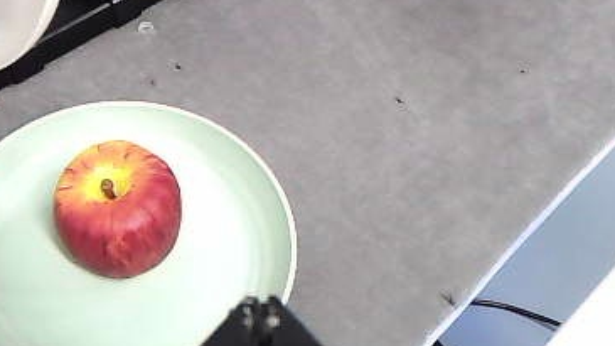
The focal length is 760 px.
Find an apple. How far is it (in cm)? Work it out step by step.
Pixel: (118, 193)
Opposite edges: (117, 140), (117, 277)
Apparent size = 277 − 140 = 137 px
Real size ≈ 7.8 cm
Distance from the camera = focal length × real size ÷ apparent size = 760 × 7.8 ÷ 137 = 43.3 cm
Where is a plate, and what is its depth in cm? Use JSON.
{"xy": [81, 336], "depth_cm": 43.1}
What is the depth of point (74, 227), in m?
0.41
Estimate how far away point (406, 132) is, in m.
0.55
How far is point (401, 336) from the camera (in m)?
0.46
